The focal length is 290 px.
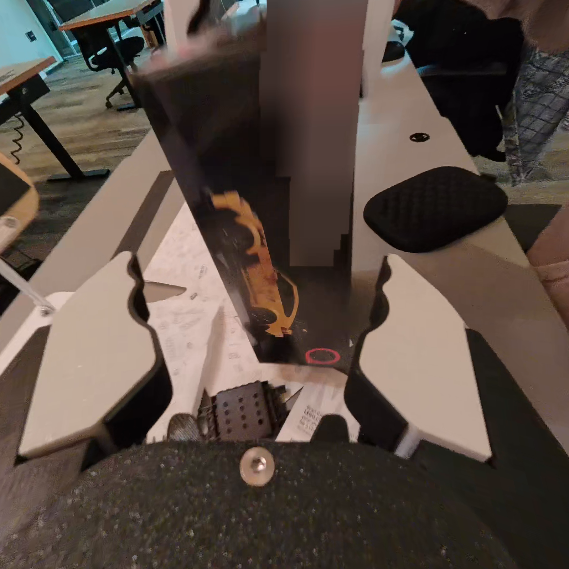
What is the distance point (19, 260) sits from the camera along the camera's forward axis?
1.613 m

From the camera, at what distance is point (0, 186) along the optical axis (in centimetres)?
29.4

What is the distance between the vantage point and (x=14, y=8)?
152.06 inches

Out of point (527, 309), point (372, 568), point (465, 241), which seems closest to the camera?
point (372, 568)

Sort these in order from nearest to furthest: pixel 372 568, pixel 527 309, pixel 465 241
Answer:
pixel 372 568 → pixel 527 309 → pixel 465 241

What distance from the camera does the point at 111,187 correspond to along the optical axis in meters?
0.622

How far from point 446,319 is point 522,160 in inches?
49.00

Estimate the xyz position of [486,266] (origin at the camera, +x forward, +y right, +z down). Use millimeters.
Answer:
(374, 246, -24)

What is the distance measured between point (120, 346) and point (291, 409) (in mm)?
264

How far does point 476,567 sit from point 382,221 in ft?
1.353

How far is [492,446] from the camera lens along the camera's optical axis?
6.2 cm

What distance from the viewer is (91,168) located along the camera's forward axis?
7.261ft

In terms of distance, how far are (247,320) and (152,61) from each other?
185mm

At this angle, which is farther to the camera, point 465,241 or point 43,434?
point 465,241

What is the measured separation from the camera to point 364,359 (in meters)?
0.076

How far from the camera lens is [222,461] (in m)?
0.050

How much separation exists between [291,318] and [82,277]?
42.1cm

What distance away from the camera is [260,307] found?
22.9 cm

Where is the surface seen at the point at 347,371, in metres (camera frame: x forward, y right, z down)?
(0.310, 0.064, 0.089)

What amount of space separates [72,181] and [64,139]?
1003 mm

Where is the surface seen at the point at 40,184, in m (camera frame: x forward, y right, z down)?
(2.154, -2.004, -0.820)

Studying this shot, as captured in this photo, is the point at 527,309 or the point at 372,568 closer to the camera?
the point at 372,568
